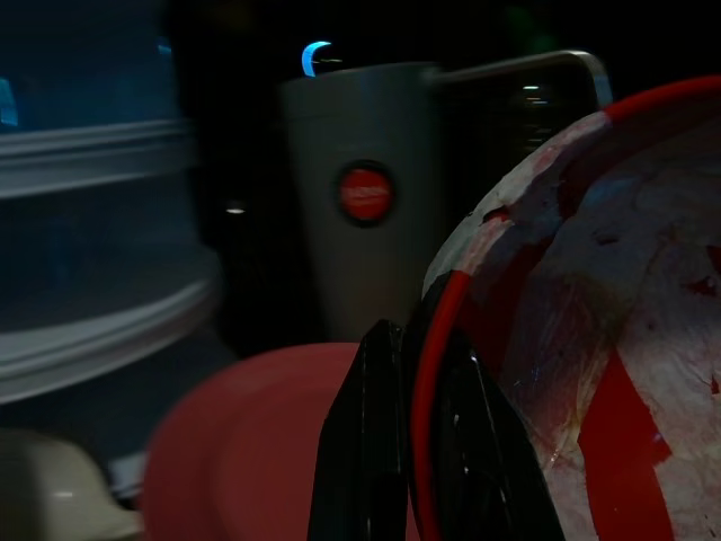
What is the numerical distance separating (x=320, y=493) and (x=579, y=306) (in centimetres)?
9.9

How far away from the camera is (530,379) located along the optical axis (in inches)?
5.11

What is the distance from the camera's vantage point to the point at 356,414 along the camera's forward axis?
72mm

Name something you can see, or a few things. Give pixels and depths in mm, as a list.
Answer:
- red plate (258, 440): 289 mm

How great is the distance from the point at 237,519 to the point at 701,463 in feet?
0.687

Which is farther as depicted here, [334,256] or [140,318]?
[334,256]

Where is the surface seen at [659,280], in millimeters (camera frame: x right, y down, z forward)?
(86, 4, 131)

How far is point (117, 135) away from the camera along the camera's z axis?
250 mm

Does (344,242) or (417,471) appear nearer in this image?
(417,471)

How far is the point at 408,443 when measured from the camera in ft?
0.248

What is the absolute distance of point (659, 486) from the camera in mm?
130

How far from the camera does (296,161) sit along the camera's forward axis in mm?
348

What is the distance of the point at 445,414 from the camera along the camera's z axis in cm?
7.3

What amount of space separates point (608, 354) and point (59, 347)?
268 millimetres

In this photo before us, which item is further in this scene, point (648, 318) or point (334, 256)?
point (334, 256)

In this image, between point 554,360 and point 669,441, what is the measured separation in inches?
1.65

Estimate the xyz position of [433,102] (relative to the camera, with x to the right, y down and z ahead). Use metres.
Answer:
(0.050, -0.117, 0.322)

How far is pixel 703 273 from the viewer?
127 mm
